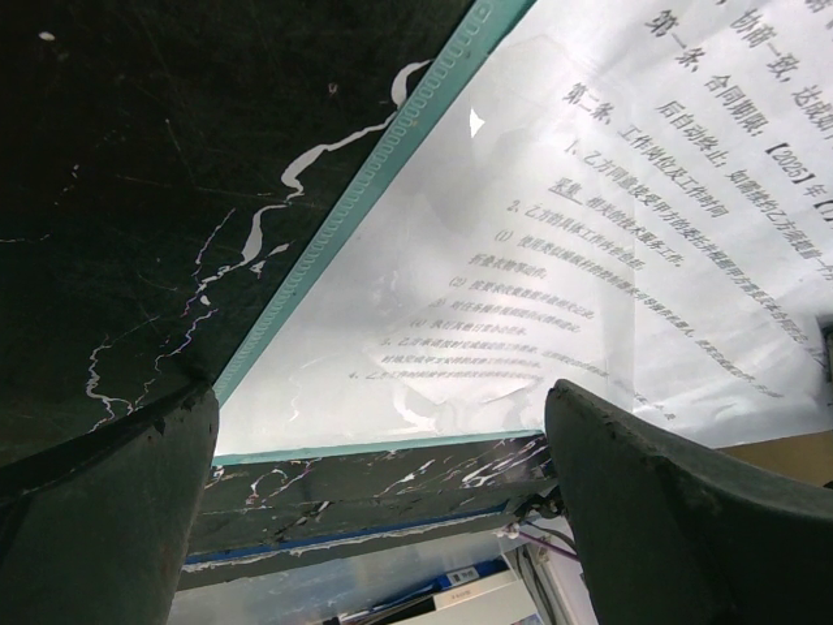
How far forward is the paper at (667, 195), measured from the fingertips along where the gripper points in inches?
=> 1.1 inches
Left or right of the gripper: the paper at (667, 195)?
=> right
